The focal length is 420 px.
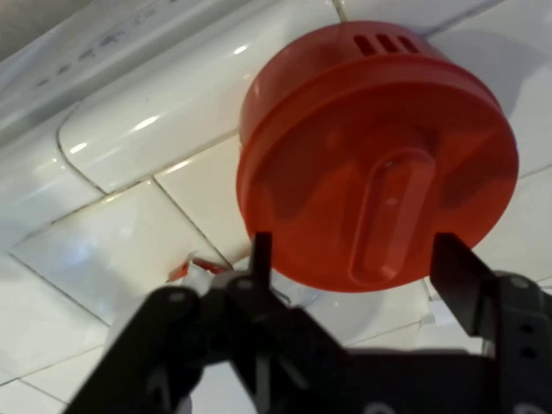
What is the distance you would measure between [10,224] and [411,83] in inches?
9.37

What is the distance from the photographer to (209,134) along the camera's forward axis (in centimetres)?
22.5

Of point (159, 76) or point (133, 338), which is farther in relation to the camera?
point (159, 76)

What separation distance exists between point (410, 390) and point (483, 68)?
183 millimetres

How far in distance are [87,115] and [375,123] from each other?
0.150 meters

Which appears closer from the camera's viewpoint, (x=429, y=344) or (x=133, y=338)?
(x=133, y=338)

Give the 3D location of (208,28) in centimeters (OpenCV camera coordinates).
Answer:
(-3.2, -8.5, 20.1)

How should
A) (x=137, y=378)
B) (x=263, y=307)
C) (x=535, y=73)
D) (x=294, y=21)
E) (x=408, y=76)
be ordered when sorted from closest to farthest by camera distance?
(x=137, y=378)
(x=263, y=307)
(x=408, y=76)
(x=294, y=21)
(x=535, y=73)

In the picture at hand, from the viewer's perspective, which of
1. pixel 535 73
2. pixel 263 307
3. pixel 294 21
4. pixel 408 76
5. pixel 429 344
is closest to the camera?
pixel 263 307

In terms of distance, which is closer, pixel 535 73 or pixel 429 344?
pixel 535 73

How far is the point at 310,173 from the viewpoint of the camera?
0.168 m

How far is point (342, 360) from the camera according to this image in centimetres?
8.4

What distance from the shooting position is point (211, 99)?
0.212 metres

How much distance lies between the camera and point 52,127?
0.745 ft

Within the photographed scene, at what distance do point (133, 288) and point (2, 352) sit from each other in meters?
0.133

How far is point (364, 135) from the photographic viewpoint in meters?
0.159

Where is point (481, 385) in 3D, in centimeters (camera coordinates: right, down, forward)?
(4.2, 3.6, 8.5)

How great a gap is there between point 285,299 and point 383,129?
0.601ft

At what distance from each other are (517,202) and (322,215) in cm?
16.1

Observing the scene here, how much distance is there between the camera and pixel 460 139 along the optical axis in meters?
0.165

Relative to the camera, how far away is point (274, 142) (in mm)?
159

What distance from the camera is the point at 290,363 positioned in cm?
8.4

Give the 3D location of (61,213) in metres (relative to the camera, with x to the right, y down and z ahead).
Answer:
(-0.127, 0.004, 0.251)
